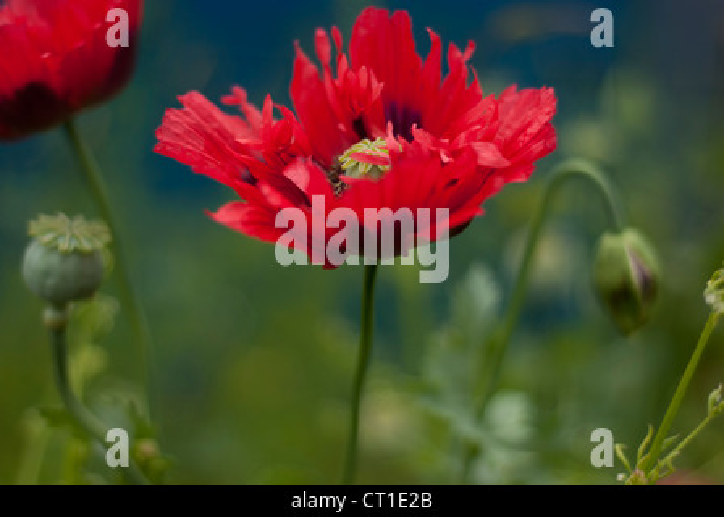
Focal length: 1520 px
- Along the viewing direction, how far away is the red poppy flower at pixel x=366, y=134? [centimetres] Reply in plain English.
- The red poppy flower at pixel x=366, y=134 appears at a camera distance of 41.4 cm.
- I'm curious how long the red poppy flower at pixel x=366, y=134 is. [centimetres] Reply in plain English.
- Measured along its longest side, the red poppy flower at pixel x=366, y=134 is about 10.0 cm.
